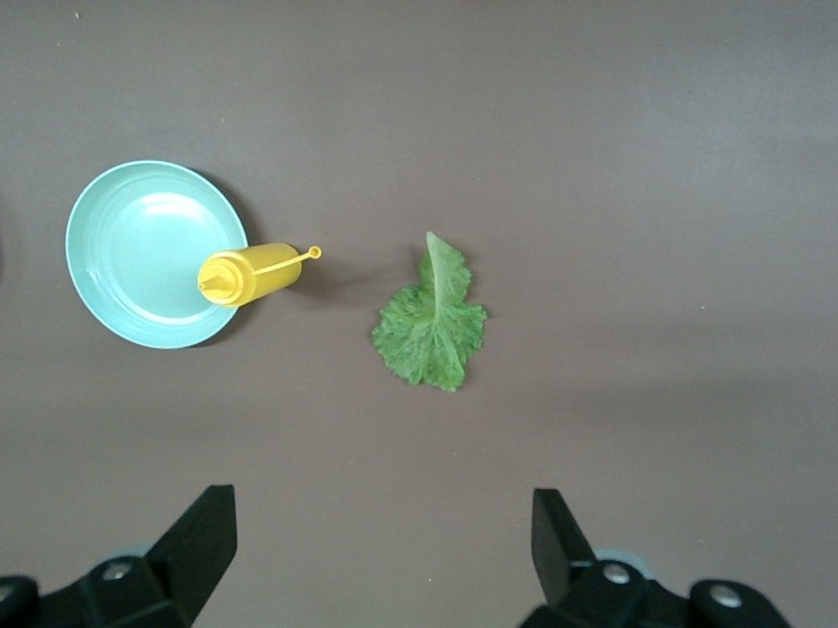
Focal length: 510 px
Q1. Would a rule saying the gripper must be to the left of the yellow squeeze bottle at (233, 278), in the camera's view, be satisfied?
A1. no

Q2. If the photo were cut along a vertical line running between the yellow squeeze bottle at (233, 278) and the leaf at (428, 332), which piece would hold the yellow squeeze bottle at (233, 278), the left or right one?
A2. left

